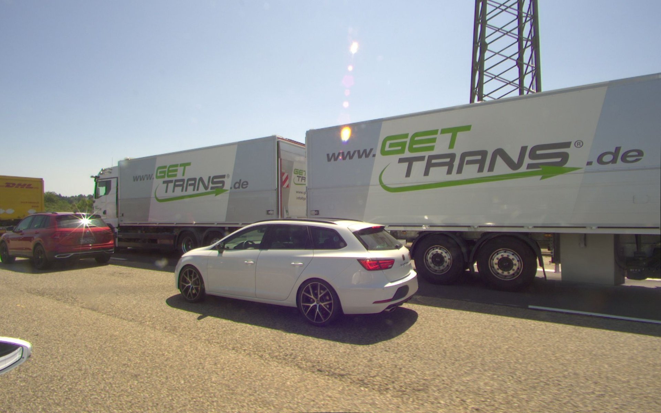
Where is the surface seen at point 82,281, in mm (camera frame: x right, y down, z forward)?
(-5813, 1540, 7905)

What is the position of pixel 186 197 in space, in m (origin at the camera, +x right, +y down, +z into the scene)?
(-4.94, -0.50, 11.55)

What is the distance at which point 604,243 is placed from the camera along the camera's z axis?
6.19 metres

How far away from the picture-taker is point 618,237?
6.05m

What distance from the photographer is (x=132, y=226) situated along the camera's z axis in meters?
13.7

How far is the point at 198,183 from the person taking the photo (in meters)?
11.2

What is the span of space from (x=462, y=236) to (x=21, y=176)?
90.2 feet

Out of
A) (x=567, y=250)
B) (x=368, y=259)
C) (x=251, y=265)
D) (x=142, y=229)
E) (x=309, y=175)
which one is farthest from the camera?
(x=142, y=229)

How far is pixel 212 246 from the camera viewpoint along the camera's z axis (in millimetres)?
5802

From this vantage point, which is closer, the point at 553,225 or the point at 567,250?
the point at 553,225

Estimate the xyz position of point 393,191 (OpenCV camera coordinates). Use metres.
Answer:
(1.43, -0.46, 7.68)

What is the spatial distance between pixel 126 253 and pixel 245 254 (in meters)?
10.8

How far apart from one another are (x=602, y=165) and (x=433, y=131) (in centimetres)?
298

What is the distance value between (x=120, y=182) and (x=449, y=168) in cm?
1251

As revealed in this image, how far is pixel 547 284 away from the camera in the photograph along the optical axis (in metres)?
7.34

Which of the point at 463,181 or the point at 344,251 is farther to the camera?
the point at 463,181

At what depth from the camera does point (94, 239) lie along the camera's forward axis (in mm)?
10312

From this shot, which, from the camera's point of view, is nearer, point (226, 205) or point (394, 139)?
point (394, 139)

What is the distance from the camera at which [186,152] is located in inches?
451

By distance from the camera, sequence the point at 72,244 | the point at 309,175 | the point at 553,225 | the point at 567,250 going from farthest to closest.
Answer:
the point at 72,244, the point at 309,175, the point at 567,250, the point at 553,225

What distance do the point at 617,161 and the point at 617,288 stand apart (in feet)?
9.39

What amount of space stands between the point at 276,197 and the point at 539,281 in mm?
6782

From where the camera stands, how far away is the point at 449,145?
705 cm
